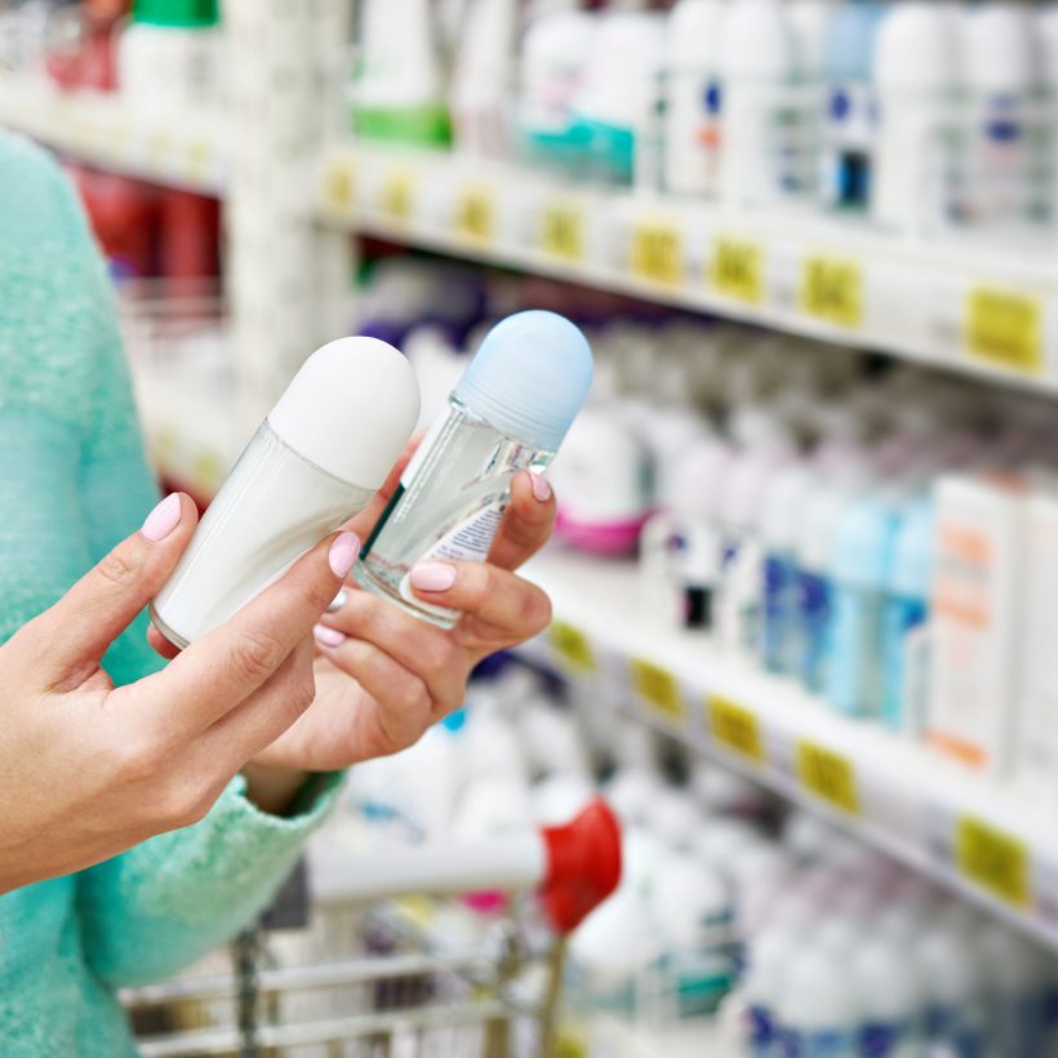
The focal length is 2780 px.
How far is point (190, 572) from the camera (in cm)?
74.9
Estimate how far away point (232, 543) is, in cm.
74.6
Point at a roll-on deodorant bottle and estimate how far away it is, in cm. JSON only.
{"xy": [479, 453], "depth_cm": 80.7}
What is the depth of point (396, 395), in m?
0.748
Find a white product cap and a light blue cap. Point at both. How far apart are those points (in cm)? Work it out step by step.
White product cap: pixel (350, 409), depth ≈ 74.1 cm
Light blue cap: pixel (529, 377), depth ≈ 79.0 cm
Difference in the image plane ≈ 4.9 cm
Depth difference = 79.0 - 74.1 = 4.9 cm
Total distance = √(difference in the image plane² + depth difference²) = √(4.9² + 4.9²) = 6.9 cm
